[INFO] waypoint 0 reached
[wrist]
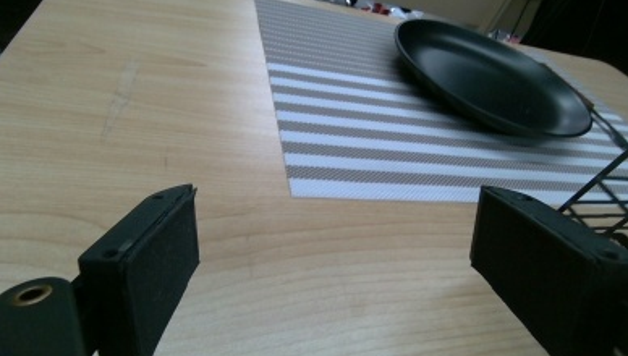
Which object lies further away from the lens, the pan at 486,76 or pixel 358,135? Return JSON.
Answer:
{"value": "pan at 486,76"}
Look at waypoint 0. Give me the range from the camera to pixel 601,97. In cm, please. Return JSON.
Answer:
{"value_cm": 50.4}
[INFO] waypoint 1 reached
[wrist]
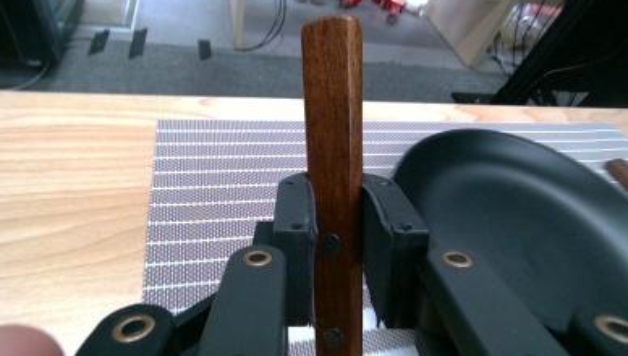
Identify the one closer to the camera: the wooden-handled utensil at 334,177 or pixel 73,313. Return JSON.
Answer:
{"value": "wooden-handled utensil at 334,177"}
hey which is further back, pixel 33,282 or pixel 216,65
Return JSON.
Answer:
{"value": "pixel 216,65"}
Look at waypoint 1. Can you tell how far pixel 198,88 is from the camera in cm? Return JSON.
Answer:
{"value_cm": 128.2}
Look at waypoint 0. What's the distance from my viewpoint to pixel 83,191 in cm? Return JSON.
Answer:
{"value_cm": 17.6}
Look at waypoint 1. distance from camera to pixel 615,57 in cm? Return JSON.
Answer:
{"value_cm": 118.5}
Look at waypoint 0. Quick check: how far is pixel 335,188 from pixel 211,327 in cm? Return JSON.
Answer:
{"value_cm": 11.5}
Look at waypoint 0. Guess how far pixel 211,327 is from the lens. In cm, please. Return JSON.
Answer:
{"value_cm": 14.9}
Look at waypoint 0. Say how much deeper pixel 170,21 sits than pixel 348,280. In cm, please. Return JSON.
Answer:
{"value_cm": 13.4}
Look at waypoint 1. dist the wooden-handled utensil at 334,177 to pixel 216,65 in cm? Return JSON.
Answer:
{"value_cm": 143.2}
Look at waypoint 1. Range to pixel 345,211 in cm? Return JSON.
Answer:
{"value_cm": 9.4}
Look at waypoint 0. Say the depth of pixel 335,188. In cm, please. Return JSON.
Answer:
{"value_cm": 23.0}
